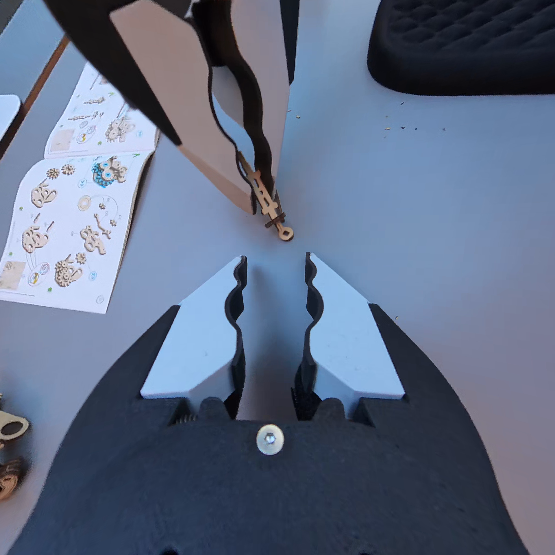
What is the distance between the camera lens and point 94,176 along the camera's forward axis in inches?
8.46

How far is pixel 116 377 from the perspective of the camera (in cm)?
6.7

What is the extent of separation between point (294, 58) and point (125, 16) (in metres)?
0.071

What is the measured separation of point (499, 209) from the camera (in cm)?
13.7

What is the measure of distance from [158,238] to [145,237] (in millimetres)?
14

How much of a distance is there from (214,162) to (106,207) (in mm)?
147

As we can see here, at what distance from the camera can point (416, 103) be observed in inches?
6.64

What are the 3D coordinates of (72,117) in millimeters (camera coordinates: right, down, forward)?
(-228, -178, 258)

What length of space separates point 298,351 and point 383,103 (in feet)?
0.627

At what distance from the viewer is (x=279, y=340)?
146mm

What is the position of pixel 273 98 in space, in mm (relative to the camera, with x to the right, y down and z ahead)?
(-2, -89, 116)

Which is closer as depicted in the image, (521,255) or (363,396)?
(363,396)

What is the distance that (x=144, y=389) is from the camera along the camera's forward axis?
64 mm

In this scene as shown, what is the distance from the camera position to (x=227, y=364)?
7.0cm

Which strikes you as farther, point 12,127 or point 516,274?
point 12,127

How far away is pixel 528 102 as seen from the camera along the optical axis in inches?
5.91

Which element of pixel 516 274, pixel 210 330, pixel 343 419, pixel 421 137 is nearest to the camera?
pixel 343 419
